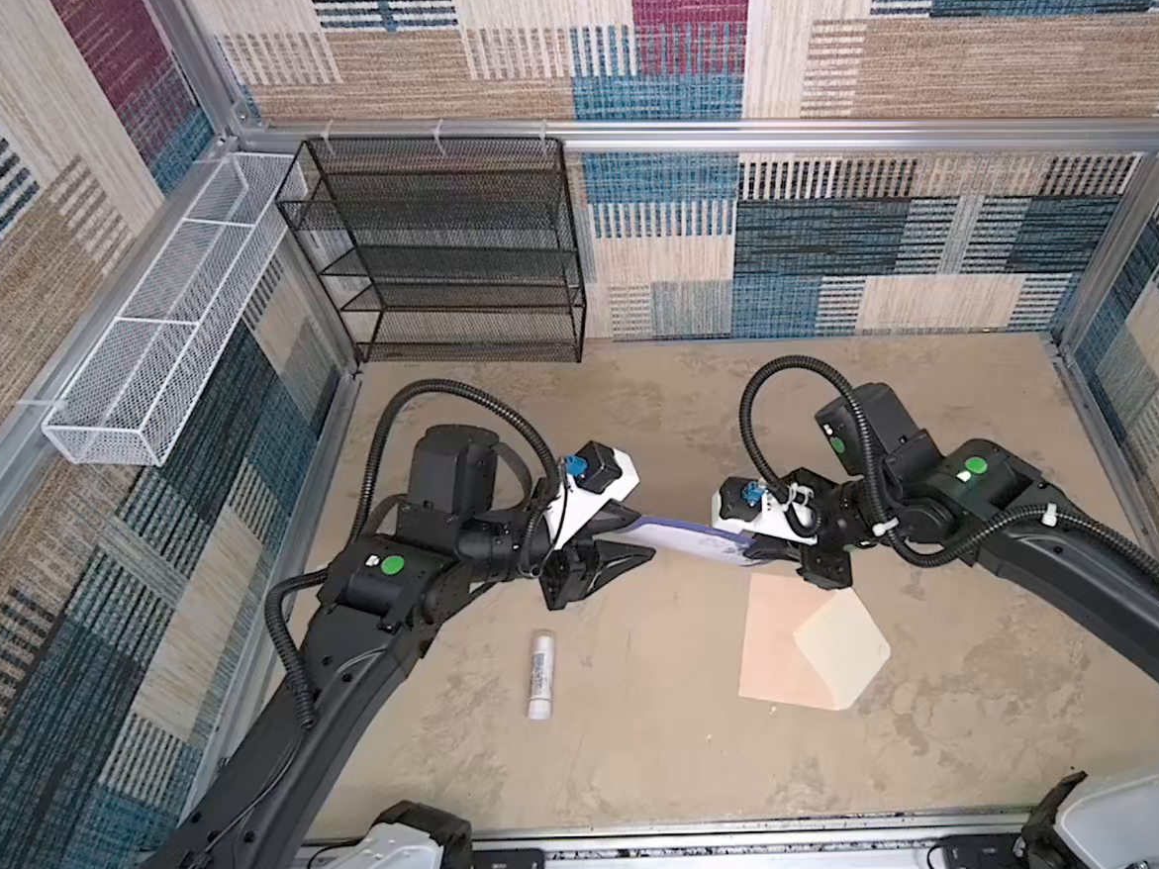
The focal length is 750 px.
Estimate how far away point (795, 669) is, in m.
0.90
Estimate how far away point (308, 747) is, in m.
0.44
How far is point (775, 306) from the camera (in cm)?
121.4
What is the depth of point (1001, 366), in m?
1.19
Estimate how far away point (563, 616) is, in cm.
94.2
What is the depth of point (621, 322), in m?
1.23
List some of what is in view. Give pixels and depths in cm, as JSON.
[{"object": "pink envelope with open flap", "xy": [815, 644], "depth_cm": 91.2}, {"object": "white glue stick", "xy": [542, 645], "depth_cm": 89.7}, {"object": "white wire mesh basket", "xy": [219, 247], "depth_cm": 87.2}, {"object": "black wire shelf rack", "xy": [434, 246], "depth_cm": 111.6}]
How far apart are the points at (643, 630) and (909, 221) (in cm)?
69.2
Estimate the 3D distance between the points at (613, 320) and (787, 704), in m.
0.65
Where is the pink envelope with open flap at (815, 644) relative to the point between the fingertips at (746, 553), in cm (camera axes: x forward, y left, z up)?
16.6, -9.7, -14.1
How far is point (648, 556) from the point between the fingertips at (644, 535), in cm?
2.4
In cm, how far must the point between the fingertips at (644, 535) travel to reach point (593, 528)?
4.9
